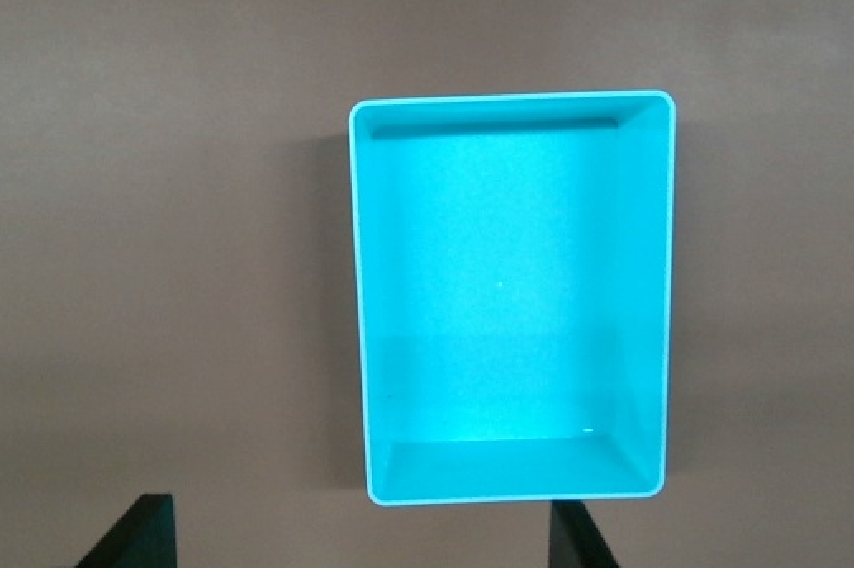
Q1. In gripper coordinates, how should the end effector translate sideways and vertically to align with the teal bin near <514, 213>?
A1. 10.7 centimetres right and 7.0 centimetres up

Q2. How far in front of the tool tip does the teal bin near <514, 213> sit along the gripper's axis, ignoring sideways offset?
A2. 41.6 centimetres

